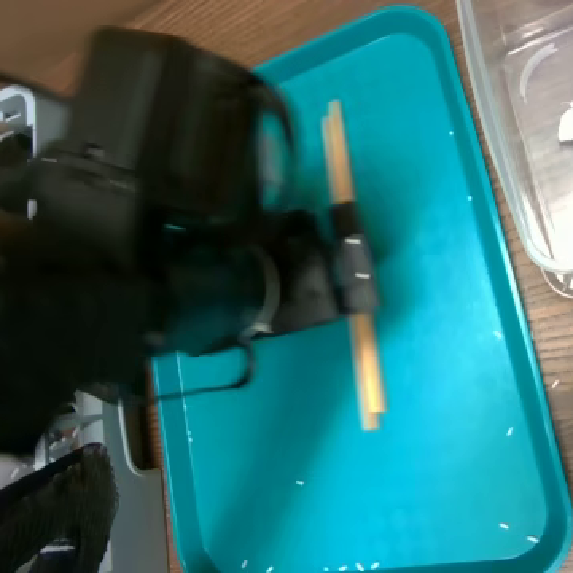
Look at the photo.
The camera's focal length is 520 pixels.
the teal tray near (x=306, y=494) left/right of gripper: left
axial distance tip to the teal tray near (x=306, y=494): 21 centimetres
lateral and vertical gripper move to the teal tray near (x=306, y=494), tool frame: left by 4 centimetres, down by 23 centimetres
